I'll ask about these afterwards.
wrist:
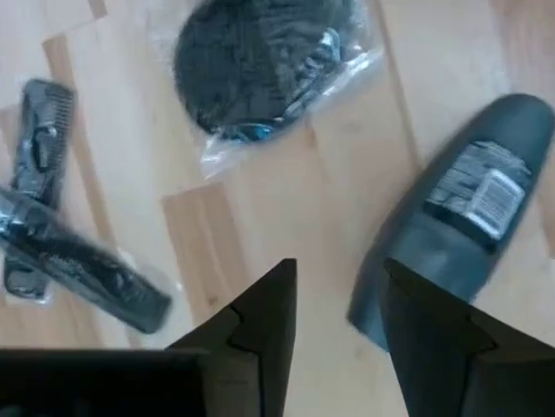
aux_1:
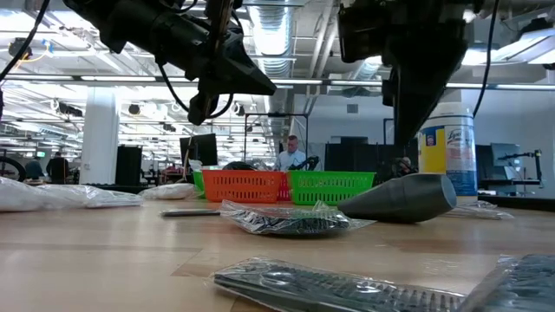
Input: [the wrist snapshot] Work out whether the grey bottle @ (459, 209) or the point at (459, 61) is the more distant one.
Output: The point at (459, 61) is the farther one.
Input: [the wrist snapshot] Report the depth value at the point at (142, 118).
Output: About 20.0cm from the camera.
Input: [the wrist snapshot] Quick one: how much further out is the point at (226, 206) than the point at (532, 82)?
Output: Roughly 4.2cm farther from the camera.
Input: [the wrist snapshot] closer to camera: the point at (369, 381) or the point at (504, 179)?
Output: Going with the point at (504, 179).
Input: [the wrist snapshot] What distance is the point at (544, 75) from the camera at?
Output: About 14.9cm.
